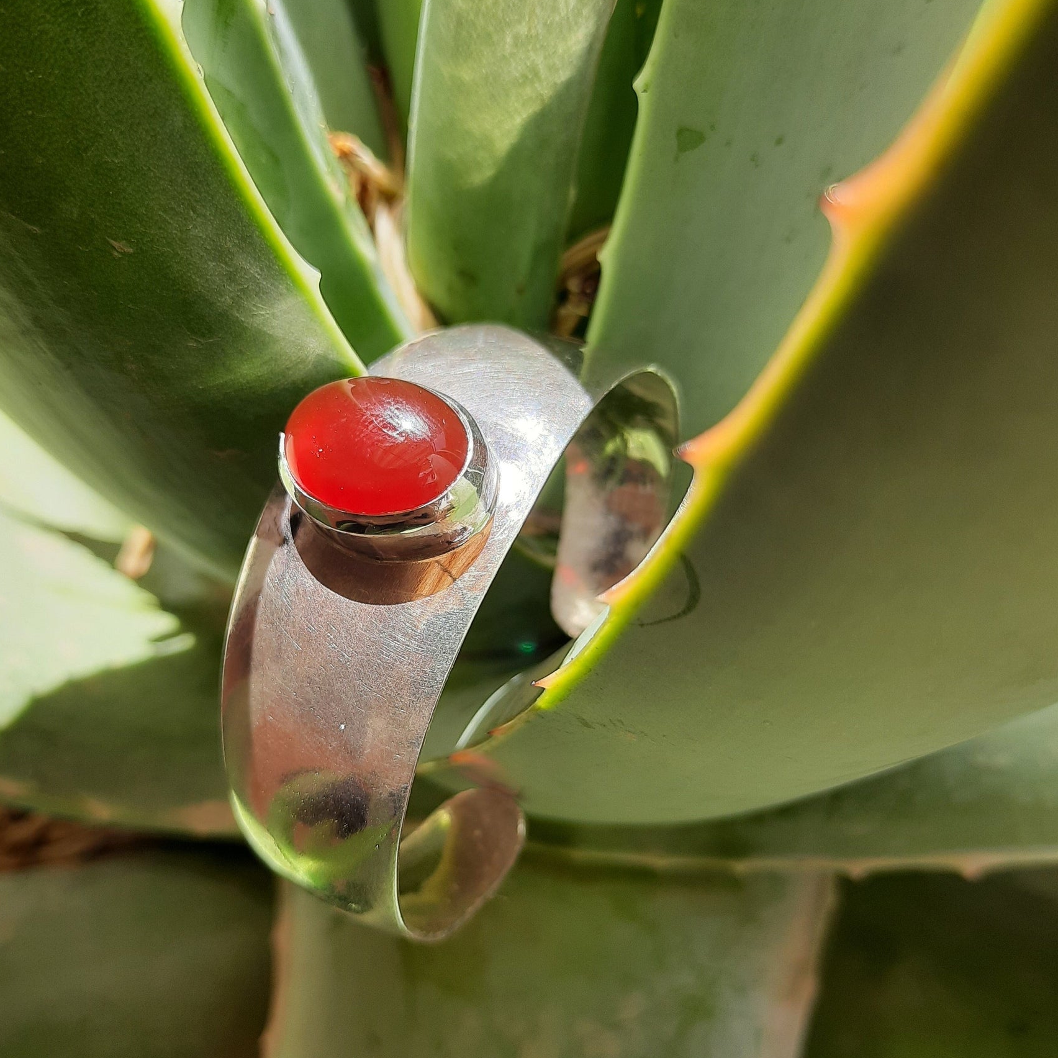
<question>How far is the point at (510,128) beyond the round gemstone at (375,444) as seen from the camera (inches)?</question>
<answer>1.4 inches</answer>
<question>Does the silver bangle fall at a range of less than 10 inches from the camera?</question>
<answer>Yes</answer>
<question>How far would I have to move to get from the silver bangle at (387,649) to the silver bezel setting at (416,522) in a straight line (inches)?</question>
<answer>0.5 inches</answer>
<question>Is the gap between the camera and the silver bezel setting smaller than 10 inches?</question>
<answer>Yes</answer>
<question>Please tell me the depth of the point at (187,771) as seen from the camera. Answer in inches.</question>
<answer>8.0 inches</answer>
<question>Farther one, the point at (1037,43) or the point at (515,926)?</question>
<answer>The point at (515,926)</answer>
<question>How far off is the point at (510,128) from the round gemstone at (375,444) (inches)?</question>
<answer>2.2 inches</answer>
